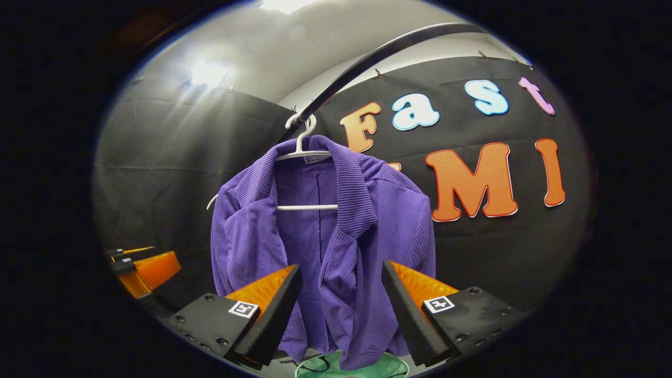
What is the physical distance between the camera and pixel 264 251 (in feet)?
0.76

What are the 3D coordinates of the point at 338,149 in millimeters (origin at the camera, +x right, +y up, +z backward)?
(1, 74, -243)

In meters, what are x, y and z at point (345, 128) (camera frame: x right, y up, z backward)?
(0.046, 0.439, -0.951)

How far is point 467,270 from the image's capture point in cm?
48.0

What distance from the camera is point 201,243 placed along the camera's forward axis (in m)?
0.64

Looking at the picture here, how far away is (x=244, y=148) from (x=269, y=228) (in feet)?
2.58

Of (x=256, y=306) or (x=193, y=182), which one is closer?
(x=256, y=306)

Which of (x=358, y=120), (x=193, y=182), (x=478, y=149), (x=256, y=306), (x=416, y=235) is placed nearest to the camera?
(x=256, y=306)

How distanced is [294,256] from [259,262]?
66 mm

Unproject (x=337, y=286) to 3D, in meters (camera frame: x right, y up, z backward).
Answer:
(0.000, -0.149, -0.205)

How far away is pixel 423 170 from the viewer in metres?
0.65

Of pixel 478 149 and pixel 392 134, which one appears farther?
pixel 392 134

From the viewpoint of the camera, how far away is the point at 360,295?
20.7 cm

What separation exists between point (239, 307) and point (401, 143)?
815 millimetres

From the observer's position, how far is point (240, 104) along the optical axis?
2.505 ft

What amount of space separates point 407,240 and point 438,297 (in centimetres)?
13.8

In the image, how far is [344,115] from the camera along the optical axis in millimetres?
956

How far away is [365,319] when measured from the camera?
199mm

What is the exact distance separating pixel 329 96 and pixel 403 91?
73.3 cm

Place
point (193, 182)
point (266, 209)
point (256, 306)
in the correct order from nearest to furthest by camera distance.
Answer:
point (256, 306), point (266, 209), point (193, 182)

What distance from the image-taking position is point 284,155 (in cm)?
27.6

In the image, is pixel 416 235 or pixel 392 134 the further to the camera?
pixel 392 134

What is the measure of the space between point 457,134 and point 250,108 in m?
1.11
